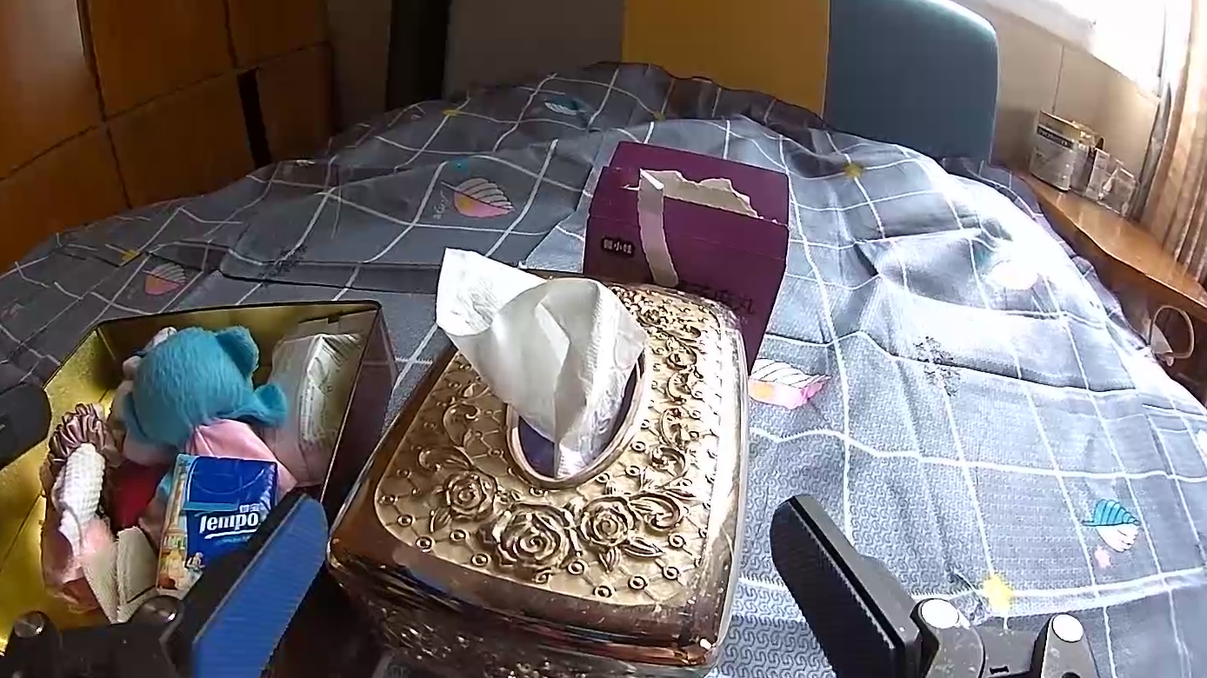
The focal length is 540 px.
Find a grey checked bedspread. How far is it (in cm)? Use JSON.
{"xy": [985, 394], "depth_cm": 32.2}
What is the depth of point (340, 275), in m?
0.455
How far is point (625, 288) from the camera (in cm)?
23.7
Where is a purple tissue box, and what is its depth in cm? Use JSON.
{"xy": [707, 236], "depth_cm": 24.5}
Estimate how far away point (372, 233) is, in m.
0.523
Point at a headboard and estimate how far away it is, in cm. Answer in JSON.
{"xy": [727, 20], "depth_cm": 80.2}
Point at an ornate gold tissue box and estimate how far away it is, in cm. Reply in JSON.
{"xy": [577, 515], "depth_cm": 14.2}
